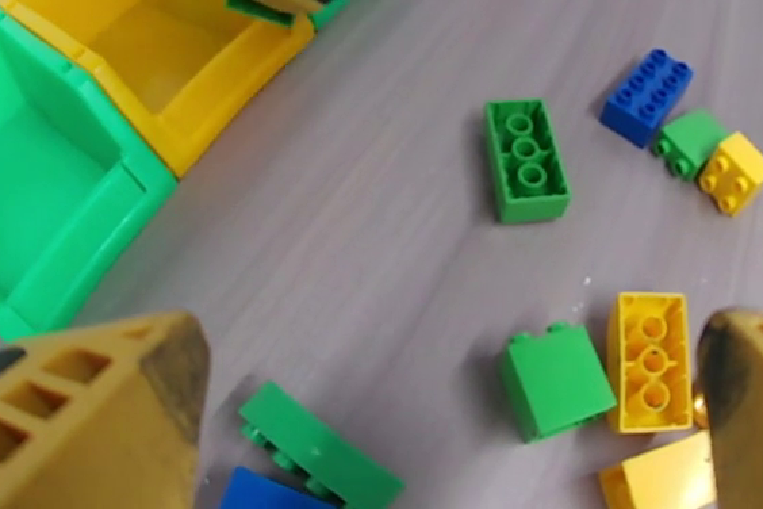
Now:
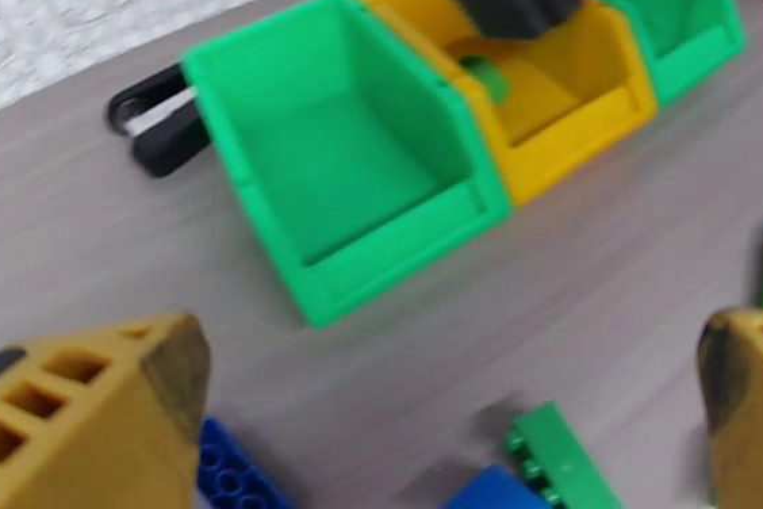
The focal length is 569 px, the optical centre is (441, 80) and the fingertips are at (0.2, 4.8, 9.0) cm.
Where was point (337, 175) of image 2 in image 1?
[25, 198]
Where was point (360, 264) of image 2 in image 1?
[43, 285]
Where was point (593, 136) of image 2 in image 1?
[244, 74]
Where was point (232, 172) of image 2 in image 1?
out of view
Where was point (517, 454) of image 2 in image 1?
[267, 447]
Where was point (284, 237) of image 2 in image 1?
out of view
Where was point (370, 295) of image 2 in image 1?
[68, 315]
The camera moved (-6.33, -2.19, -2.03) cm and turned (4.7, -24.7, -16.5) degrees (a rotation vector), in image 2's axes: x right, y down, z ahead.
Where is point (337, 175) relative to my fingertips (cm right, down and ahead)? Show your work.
Same point in image 1: (25, 198)
Lens distortion: too large to triangulate
Estimated depth ≈ 34.9 cm
Right of the camera ≈ -6.6 cm
Down from the camera ≈ 6.0 cm
Offset = (right, down, depth) − fingertips = (-6.6, 6.0, 34.9) − (0.2, 4.8, 9.0) = (-6.8, 1.2, 25.9) cm
If I closed now, would that point be between the fingertips? no
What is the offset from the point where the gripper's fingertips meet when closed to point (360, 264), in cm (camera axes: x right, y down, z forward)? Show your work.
Same point in image 1: (43, 285)
Lens distortion: too large to triangulate
Estimated depth ≈ 25.8 cm
Right of the camera ≈ -3.9 cm
Down from the camera ≈ 8.8 cm
Offset = (right, down, depth) − fingertips = (-3.9, 8.8, 25.8) − (0.2, 4.8, 9.0) = (-4.1, 4.0, 16.8) cm
If I closed now, would that point be between the fingertips? no
